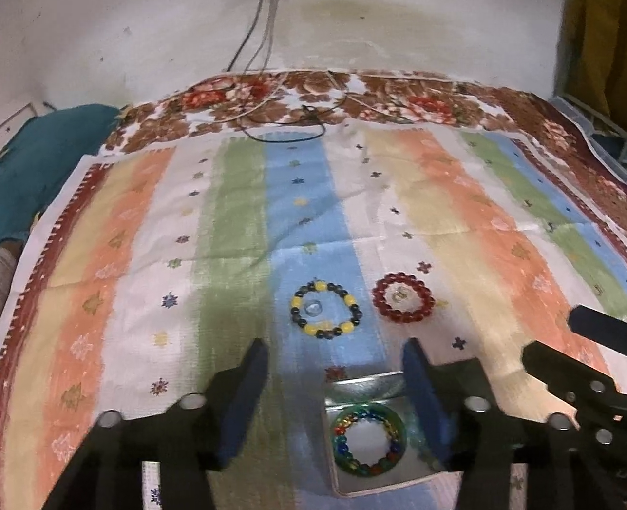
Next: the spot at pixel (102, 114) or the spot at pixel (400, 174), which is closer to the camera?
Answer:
spot at pixel (400, 174)
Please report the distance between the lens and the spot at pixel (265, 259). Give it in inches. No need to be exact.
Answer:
15
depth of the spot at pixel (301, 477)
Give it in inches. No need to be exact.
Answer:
8
